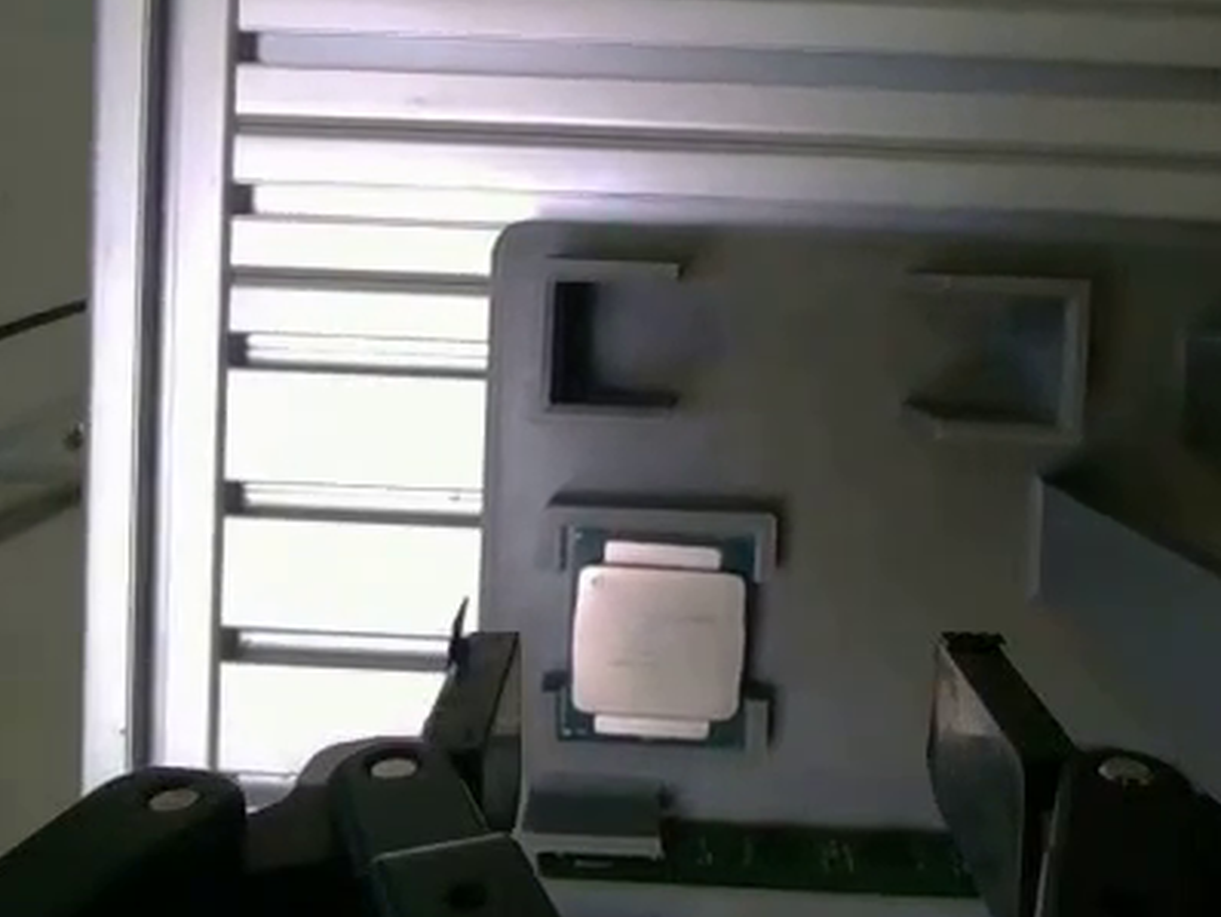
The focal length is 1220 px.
| width of the small square silver-topped cpu in scene | 42 millimetres |
| the small square silver-topped cpu depth | 299 millimetres |
